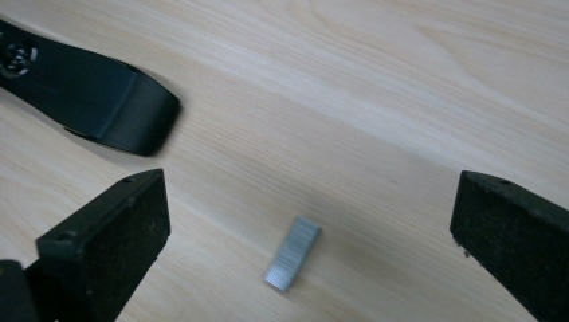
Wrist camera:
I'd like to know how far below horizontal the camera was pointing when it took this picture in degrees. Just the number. 74
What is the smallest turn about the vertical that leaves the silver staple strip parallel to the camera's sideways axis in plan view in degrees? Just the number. 61
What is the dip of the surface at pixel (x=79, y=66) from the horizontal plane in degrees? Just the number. 1
